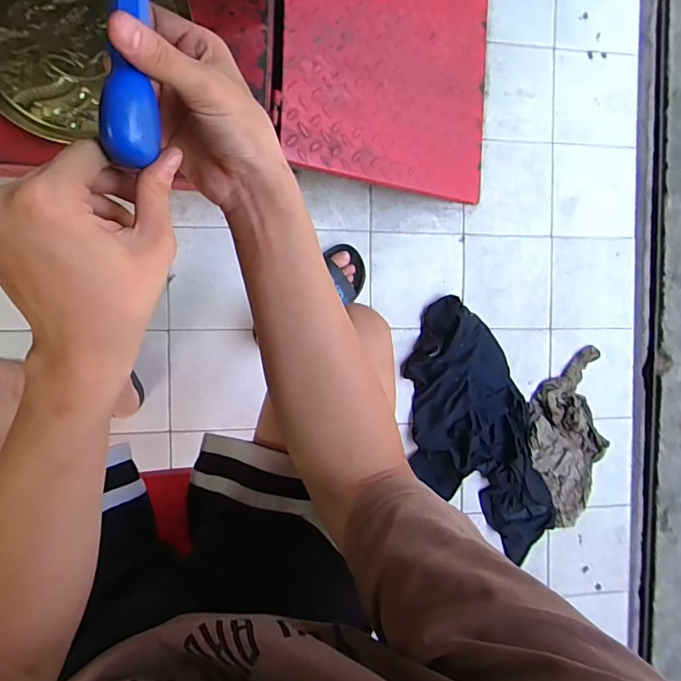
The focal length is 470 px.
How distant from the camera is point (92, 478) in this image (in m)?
0.286

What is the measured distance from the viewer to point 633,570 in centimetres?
107.8

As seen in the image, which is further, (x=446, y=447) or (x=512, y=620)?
(x=446, y=447)

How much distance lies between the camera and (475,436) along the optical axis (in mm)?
966

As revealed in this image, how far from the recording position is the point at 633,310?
1.063 metres

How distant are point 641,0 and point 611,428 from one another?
0.950 m

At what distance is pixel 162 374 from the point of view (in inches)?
35.62

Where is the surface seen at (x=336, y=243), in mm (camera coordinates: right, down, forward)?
(-8, -197, 948)

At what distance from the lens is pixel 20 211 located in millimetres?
207

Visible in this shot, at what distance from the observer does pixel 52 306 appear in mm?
233

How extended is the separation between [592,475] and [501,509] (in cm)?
22.4

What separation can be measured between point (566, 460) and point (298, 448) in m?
0.855

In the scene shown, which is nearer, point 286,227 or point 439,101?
point 286,227

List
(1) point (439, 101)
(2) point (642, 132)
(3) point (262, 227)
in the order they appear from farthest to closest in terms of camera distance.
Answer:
1. (2) point (642, 132)
2. (1) point (439, 101)
3. (3) point (262, 227)

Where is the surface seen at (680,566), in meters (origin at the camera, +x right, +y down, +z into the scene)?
(0.814, 0.542, 1.118)

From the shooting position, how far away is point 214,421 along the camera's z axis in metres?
0.917

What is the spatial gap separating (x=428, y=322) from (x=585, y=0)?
2.606 ft

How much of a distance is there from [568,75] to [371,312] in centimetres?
90.1

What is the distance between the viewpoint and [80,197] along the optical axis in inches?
8.80

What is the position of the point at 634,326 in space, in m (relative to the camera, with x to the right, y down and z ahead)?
(0.673, -0.033, 1.066)

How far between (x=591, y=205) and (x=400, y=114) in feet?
1.547

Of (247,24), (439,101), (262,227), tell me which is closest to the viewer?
(262,227)

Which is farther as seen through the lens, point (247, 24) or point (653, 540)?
point (653, 540)
